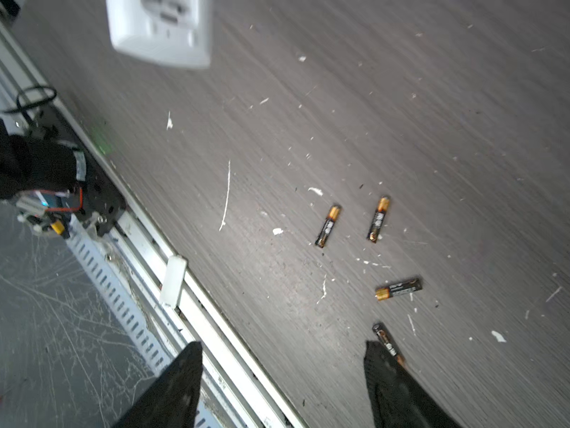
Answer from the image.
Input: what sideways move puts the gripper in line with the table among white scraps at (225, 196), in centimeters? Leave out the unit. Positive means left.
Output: 7.0
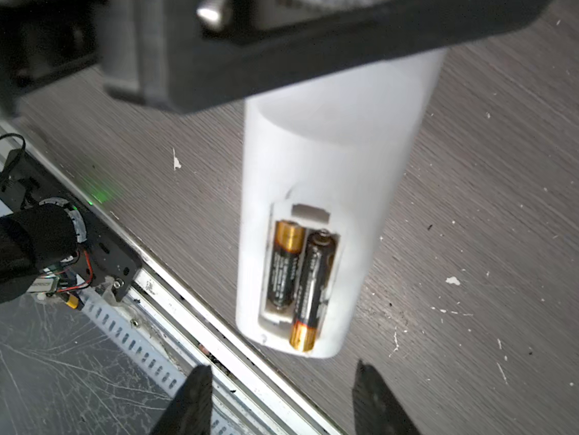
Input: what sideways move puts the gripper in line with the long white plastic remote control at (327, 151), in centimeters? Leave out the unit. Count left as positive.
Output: -1.3
